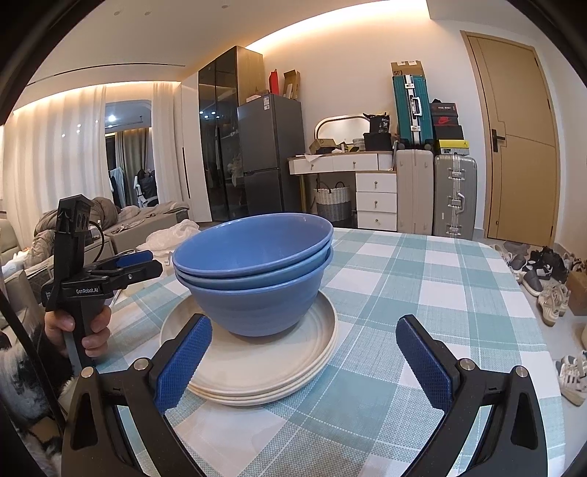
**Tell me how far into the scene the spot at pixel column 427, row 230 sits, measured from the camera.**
Approx. 176 cm

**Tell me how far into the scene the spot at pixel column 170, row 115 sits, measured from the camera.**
Approx. 274 cm

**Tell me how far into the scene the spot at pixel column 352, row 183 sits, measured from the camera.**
Approx. 227 cm

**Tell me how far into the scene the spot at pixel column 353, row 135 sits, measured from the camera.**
Approx. 217 cm

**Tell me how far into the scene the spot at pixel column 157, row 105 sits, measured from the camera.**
Approx. 250 cm

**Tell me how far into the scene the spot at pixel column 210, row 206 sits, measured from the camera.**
Approx. 312 cm

